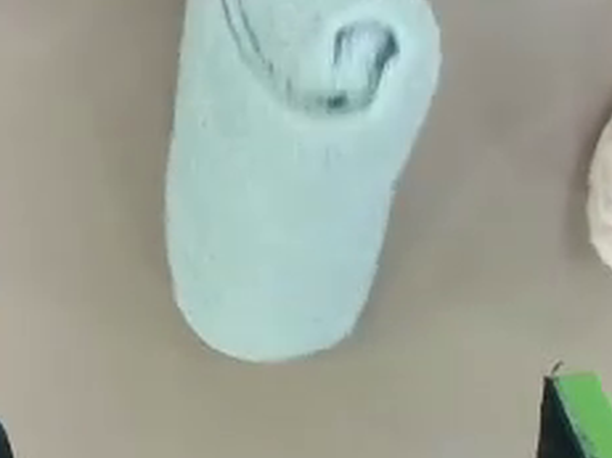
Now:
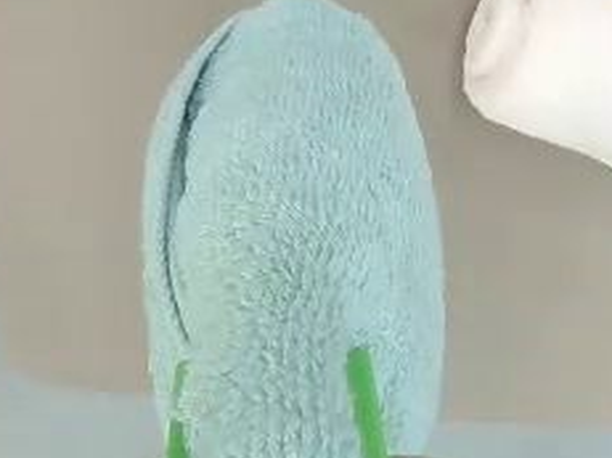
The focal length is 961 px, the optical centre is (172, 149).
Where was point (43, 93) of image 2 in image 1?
[45, 247]
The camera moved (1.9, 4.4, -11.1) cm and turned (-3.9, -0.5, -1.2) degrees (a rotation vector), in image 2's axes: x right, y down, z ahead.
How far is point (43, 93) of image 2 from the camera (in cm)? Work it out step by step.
Same point in image 1: (45, 247)
Lens distortion: small
Without the rotation = (45, 247) rotated by (3.9, 0.5, 1.2) degrees = (53, 179)
Disparity in y = 179 - 93 = 86 px
Pixels from centre = 179 - 149 = 30 px
Depth = (focal length * move down - pixels from centre * move ahead) / disparity = (961 * 4.4 - 30 * (-11.1)) / 86 = (4228.4 - (-333)) / 86 = 4561.4 / 86 = 53.0 cm
